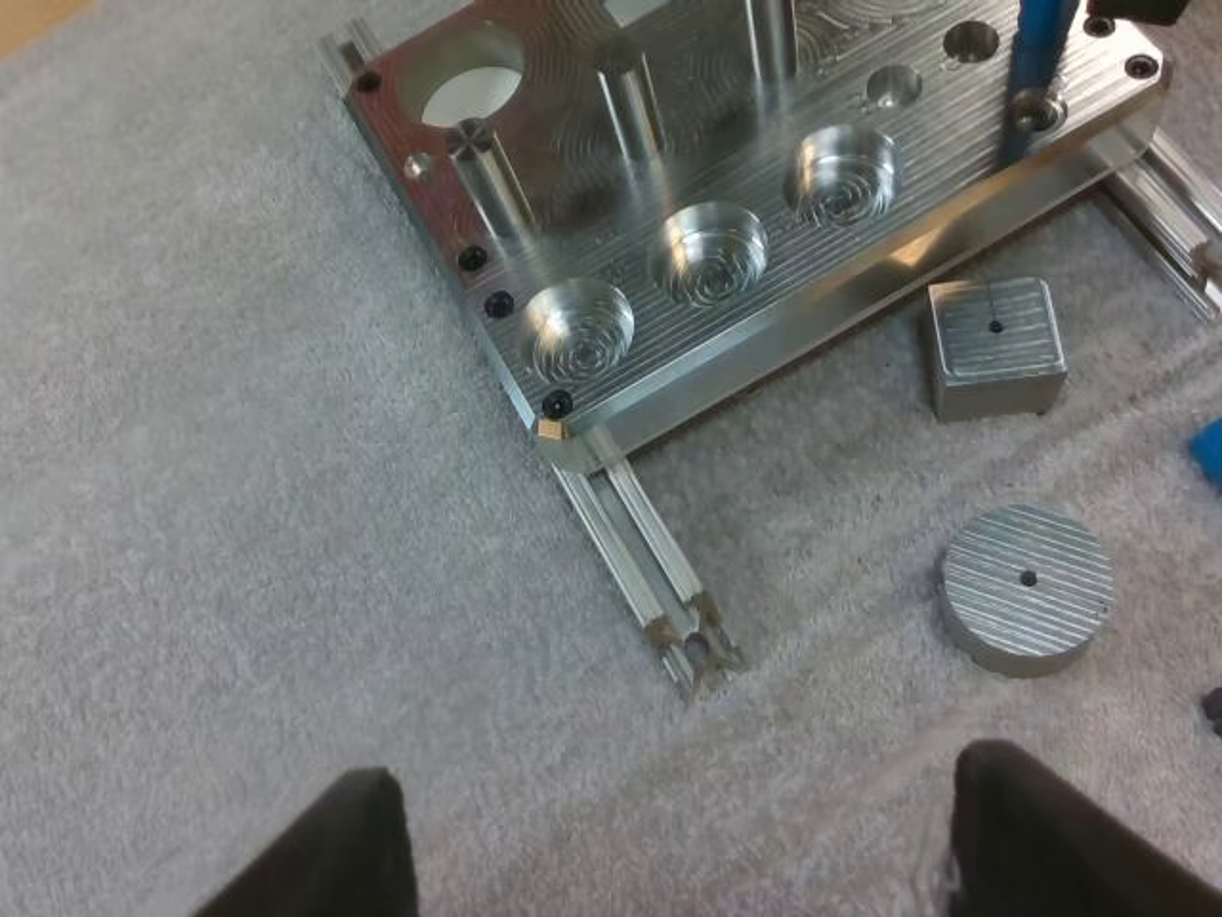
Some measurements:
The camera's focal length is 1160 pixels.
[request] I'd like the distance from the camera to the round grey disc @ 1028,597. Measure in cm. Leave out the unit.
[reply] 36.0
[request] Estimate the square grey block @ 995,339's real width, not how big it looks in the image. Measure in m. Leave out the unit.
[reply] 0.041
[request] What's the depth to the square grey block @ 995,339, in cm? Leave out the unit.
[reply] 39.2
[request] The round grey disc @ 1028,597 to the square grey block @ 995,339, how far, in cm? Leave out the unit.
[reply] 9.0
